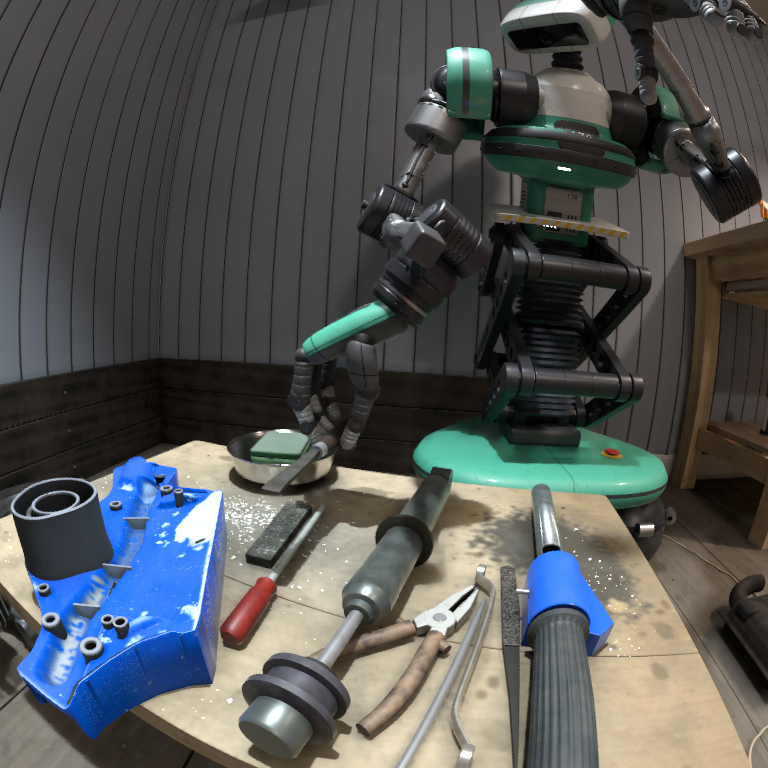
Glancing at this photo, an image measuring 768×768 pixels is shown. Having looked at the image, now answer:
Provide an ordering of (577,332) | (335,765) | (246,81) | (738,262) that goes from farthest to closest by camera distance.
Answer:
1. (246,81)
2. (738,262)
3. (577,332)
4. (335,765)

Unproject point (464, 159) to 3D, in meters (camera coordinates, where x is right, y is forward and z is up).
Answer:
(0.266, 1.133, 0.741)

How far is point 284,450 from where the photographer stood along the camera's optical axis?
47.4 centimetres

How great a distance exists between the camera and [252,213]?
4.072ft

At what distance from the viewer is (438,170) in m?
1.150

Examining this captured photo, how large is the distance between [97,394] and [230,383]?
473mm

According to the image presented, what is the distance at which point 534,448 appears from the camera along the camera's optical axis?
2.448ft

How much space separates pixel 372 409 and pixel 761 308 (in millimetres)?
1633

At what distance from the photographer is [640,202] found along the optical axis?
1.075 m

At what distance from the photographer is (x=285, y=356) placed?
129.8 cm

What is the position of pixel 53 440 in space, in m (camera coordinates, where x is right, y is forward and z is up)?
(-0.936, 0.828, -0.160)

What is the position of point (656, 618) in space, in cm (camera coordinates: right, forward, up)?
(21.6, 21.9, -18.6)

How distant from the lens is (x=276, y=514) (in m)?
0.399

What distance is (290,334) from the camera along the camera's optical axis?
1.285 metres

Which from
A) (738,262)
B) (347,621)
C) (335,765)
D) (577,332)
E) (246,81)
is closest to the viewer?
(335,765)

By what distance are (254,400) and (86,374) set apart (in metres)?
0.584

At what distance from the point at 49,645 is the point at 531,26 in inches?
38.69

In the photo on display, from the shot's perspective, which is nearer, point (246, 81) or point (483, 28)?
point (483, 28)

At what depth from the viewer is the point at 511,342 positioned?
696 millimetres

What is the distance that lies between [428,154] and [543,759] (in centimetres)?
75.6

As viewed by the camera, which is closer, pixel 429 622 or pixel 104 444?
pixel 429 622

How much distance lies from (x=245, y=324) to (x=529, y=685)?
1.318m

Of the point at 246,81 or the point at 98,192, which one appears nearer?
the point at 98,192
